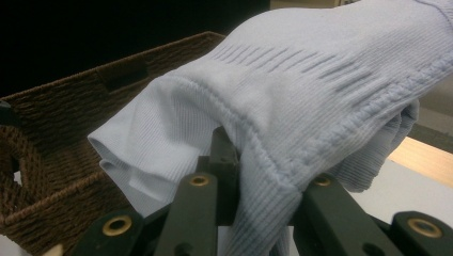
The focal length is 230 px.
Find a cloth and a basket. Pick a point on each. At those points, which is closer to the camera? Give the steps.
Cloth: pixel (310, 82), depth: about 8.1 cm
Basket: pixel (66, 194), depth: about 18.3 cm
Comparison: 8.1 < 18.3
Answer: cloth
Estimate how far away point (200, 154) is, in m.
0.111
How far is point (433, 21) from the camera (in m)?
0.092
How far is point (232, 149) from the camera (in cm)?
8.4
